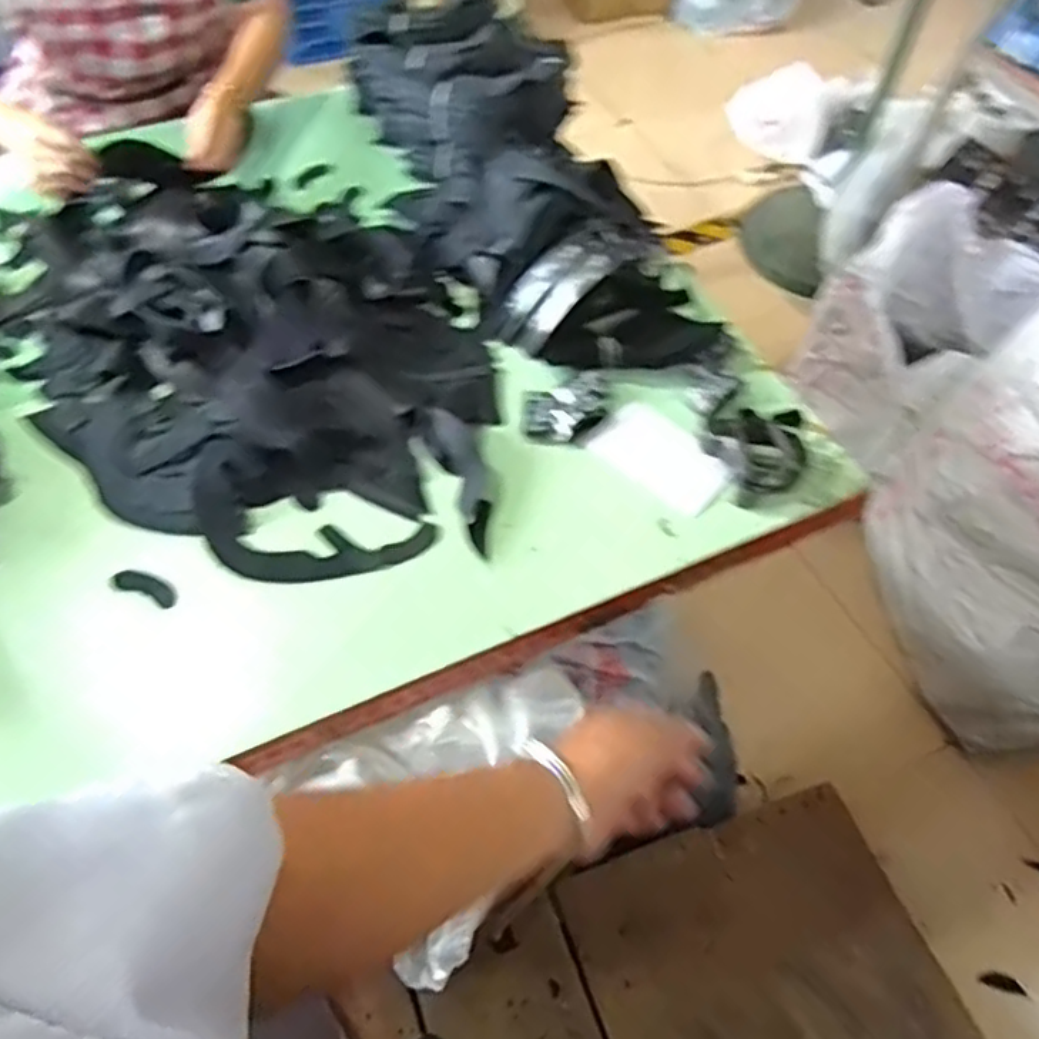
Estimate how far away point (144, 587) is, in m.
0.882
